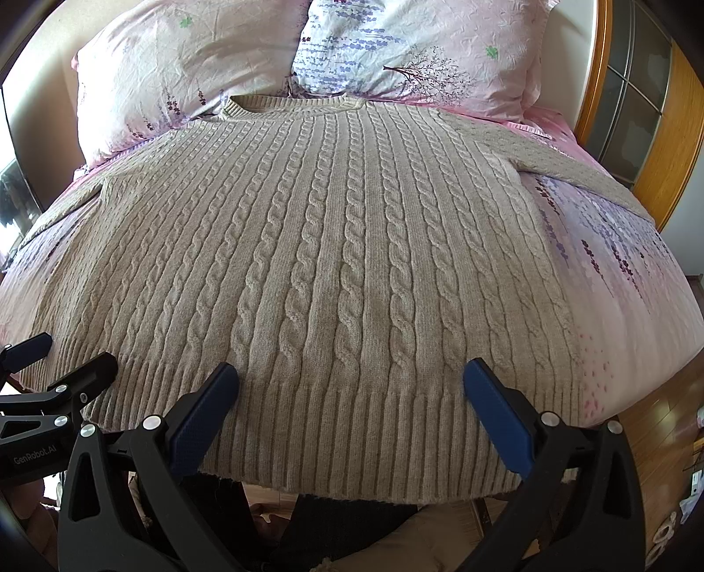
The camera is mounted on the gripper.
* **depth reading for the surface at x=142, y=302:** 13 cm
* **measured distance the surface at x=450, y=207 to the surface at x=491, y=463:** 16 cm
* **estimated depth of the surface at x=491, y=463:** 8 cm
* **the surface at x=307, y=394 depth:** 10 cm
* **depth of the surface at x=210, y=250:** 15 cm
* **farther one between the surface at x=450, y=207 and the surface at x=436, y=173:** the surface at x=436, y=173
* **the surface at x=304, y=212 depth value:** 17 cm
